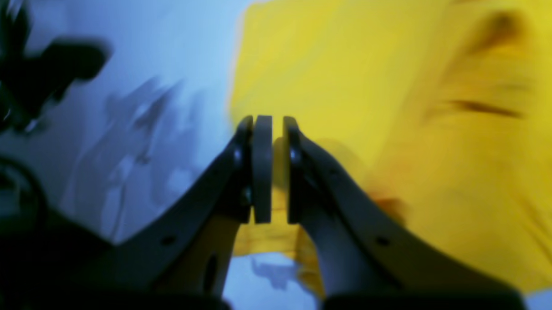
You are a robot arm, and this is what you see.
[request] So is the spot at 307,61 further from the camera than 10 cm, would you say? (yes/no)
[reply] yes
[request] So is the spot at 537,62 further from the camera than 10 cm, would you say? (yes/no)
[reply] yes
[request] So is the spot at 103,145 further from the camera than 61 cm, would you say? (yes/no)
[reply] no
